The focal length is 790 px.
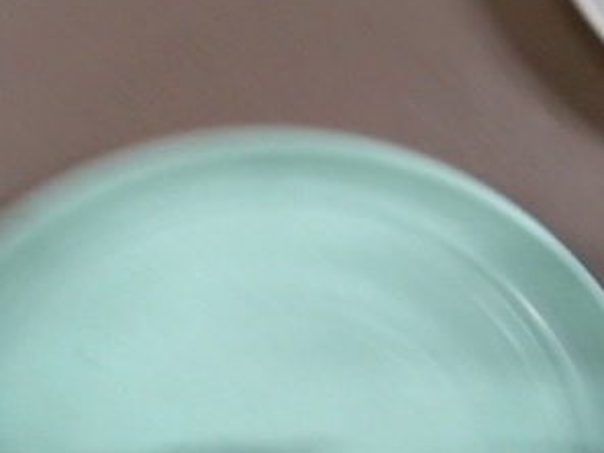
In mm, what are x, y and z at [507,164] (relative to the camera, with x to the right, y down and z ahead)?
(53, -16, 204)

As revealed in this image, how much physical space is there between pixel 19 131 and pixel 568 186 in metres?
0.14

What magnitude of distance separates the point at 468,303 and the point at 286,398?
0.167ft

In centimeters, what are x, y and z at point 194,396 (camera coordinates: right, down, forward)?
(-2.6, 4.2, 19.3)

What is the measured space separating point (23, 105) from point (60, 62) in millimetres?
13

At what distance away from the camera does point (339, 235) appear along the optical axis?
192 mm

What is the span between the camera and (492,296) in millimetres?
193

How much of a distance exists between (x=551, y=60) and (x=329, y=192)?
0.230 feet

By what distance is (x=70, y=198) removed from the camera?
0.580ft

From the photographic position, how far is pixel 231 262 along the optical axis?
0.19 m

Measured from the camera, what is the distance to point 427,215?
0.19 m

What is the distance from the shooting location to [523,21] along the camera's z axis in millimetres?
203

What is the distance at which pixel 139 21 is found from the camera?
193 mm

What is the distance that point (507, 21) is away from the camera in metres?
0.20

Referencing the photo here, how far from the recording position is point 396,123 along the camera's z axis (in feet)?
0.66

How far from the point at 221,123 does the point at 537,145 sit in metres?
0.08

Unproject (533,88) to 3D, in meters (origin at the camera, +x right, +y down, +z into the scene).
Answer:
(0.060, -0.036, 0.204)
